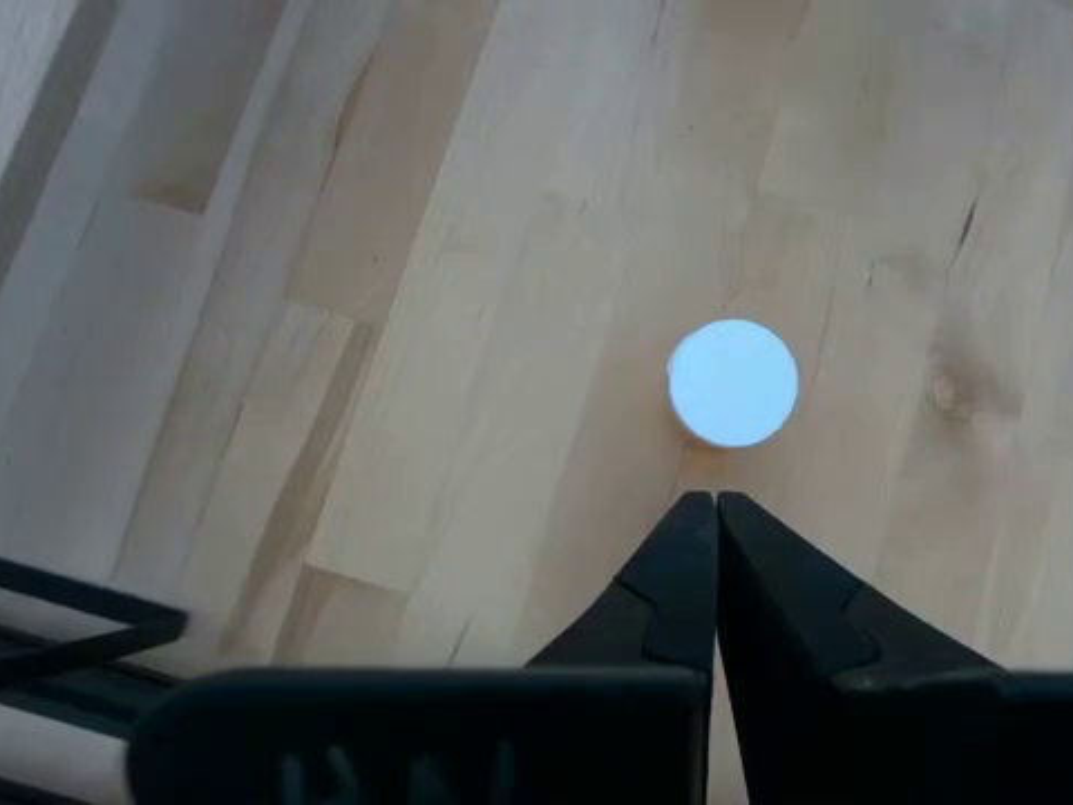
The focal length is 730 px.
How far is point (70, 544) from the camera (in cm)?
29.9
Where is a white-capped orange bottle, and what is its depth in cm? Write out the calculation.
Position in the image: (732, 383)
Edge pixels: (668, 388), (800, 377)
Size in the image = √((800 - 668)² + (388 - 377)²) = 132 px
True size ≈ 4.6 cm
Distance = focal length × true size / size in the image = 730 × 4.6 / 132 = 25.4 cm
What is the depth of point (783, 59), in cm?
34.0
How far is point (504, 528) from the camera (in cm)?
30.8
